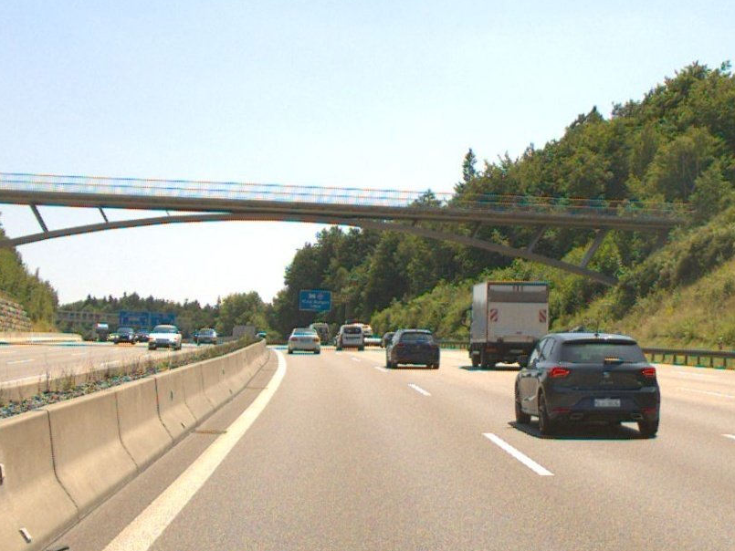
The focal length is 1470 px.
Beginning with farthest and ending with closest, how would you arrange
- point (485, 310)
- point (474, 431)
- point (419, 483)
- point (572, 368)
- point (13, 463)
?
point (485, 310)
point (474, 431)
point (572, 368)
point (419, 483)
point (13, 463)

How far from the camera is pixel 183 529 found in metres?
11.0

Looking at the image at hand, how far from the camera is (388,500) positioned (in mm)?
12919

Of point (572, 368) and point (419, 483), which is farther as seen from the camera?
point (572, 368)

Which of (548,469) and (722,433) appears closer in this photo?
(548,469)

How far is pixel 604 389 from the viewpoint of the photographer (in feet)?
64.2

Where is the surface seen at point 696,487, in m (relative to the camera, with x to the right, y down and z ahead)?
(3.15, 1.95, 14.07)

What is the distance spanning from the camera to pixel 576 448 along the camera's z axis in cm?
1884

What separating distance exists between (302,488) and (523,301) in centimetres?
4105

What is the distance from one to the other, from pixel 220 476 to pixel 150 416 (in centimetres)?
286

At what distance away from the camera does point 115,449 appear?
1412 cm

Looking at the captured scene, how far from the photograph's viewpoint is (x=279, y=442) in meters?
19.2

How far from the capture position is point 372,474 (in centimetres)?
1514

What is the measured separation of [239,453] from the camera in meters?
17.4

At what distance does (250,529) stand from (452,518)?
1.73 m

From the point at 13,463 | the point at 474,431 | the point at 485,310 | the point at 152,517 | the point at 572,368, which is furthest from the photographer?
the point at 485,310

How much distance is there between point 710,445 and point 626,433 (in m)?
2.11

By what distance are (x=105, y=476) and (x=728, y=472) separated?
6.70 metres

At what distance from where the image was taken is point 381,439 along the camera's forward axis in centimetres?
1986

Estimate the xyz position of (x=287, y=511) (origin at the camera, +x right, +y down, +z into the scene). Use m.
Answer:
(-0.66, 1.84, 12.04)

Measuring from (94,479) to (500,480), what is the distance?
14.1 feet

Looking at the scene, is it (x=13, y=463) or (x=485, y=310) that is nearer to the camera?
(x=13, y=463)

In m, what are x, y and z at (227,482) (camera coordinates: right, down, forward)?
(-1.36, 1.92, 14.34)
